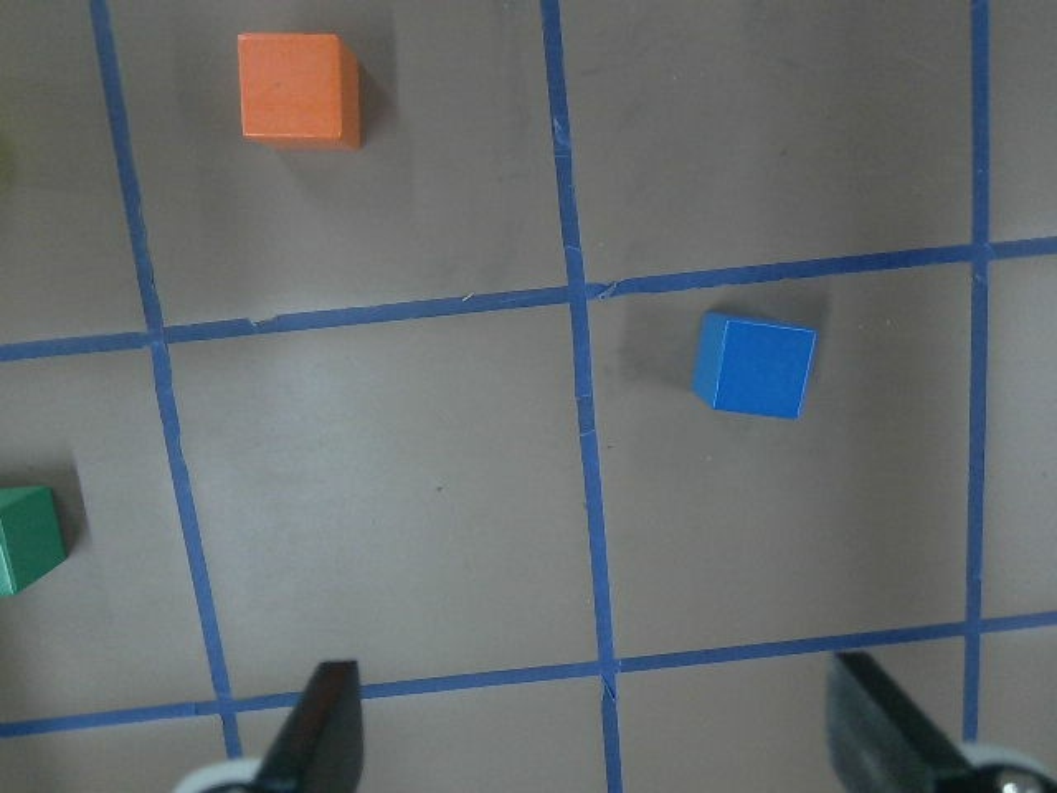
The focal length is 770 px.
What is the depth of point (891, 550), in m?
0.483
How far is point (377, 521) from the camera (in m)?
0.470
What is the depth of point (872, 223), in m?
0.444
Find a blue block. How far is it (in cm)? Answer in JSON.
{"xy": [753, 362], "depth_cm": 40.8}
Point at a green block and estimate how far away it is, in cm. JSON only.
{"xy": [30, 541], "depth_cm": 43.6}
